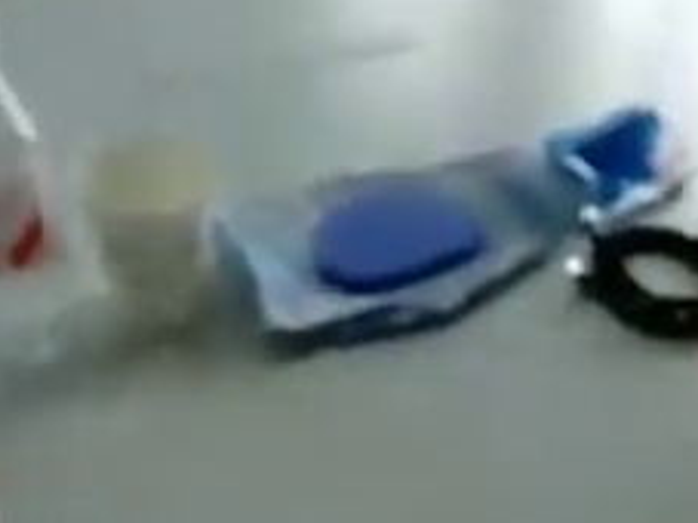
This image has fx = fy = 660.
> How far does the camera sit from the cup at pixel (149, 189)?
32.3 cm
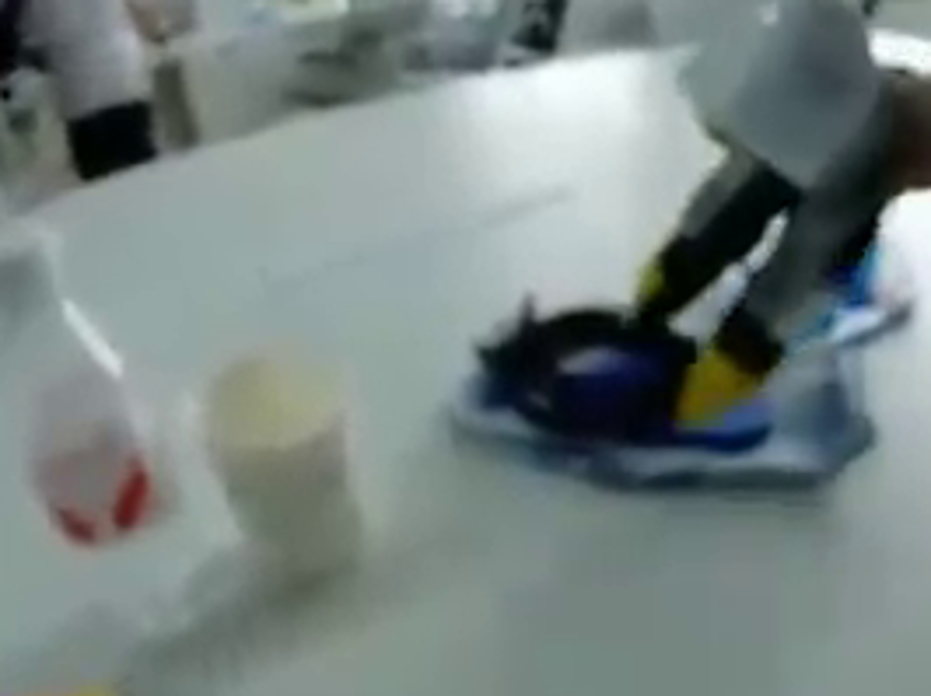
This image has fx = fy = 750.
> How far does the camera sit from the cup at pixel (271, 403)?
30.0 cm
